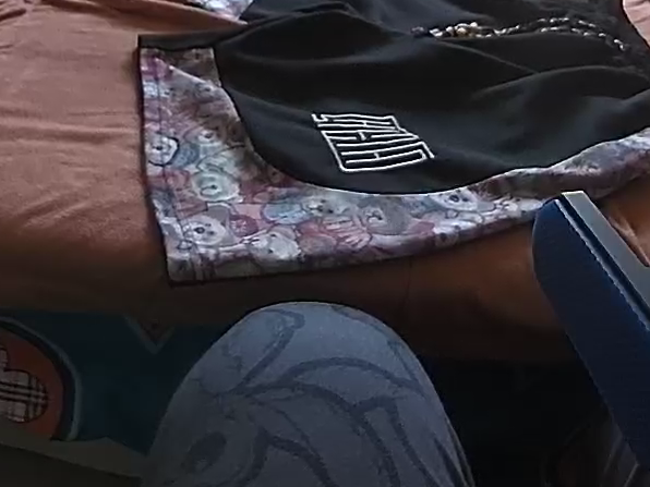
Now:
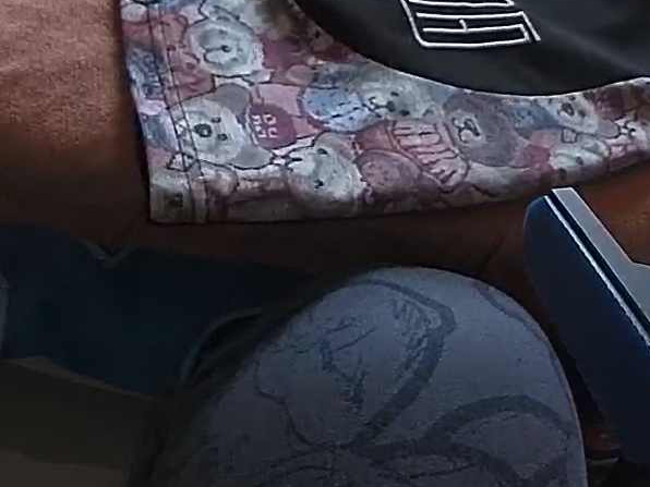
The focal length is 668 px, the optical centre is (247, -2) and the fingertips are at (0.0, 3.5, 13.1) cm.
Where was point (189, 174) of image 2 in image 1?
[190, 251]
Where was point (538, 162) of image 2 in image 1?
[424, 231]
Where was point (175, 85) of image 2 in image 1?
[182, 209]
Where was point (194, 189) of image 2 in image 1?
[193, 258]
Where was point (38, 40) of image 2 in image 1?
[96, 191]
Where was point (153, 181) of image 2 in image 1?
[169, 257]
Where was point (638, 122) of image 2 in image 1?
[513, 199]
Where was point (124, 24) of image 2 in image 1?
[149, 178]
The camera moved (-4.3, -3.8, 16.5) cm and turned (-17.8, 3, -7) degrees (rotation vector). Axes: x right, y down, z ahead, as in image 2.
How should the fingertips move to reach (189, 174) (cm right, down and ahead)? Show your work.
Match in image 1: (190, 251)
Lens distortion: too large to triangulate
Depth: about 22.4 cm
Right of the camera: about -2.0 cm
Down from the camera: about 6.1 cm
From the fingertips = (right, down, depth) - fingertips = (-2.0, 6.1, 22.4) - (0.0, 3.5, 13.1) = (-2.0, 2.6, 9.3) cm
Between the fingers? no
